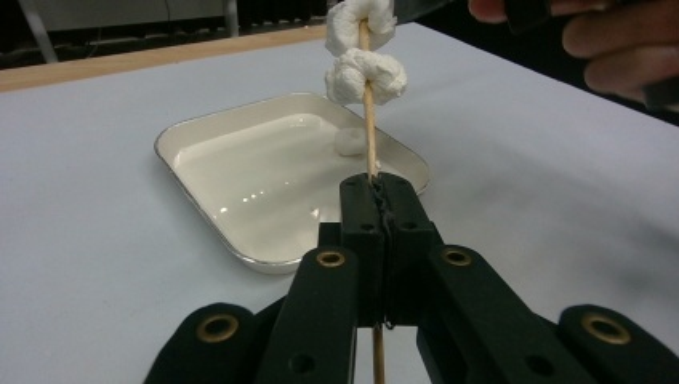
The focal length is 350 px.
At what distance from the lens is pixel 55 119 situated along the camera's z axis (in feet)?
0.887

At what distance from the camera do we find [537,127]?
35.4 cm

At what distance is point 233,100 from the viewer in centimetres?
32.4

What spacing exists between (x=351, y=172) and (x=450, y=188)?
77 millimetres

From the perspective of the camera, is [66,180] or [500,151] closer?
[66,180]

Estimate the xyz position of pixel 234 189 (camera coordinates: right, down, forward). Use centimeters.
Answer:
(-7.1, -0.2, 23.4)

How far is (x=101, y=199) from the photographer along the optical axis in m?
0.216

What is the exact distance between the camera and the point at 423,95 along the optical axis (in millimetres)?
376

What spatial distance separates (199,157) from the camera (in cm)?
25.3

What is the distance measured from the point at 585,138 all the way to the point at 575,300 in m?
0.219

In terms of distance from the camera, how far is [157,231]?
0.202 meters

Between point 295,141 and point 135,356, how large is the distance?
7.14 inches

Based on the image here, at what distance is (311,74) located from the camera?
1.256 ft

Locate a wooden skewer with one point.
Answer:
(369,127)

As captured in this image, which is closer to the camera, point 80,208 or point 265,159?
point 80,208

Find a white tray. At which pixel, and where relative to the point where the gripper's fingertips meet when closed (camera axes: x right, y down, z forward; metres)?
[199, 133], offset (-0.115, -0.052, 0.148)

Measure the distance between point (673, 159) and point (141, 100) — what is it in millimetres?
505

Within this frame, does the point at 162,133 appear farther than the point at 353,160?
No

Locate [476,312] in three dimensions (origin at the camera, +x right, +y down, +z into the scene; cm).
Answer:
(2.3, 2.0, 5.7)
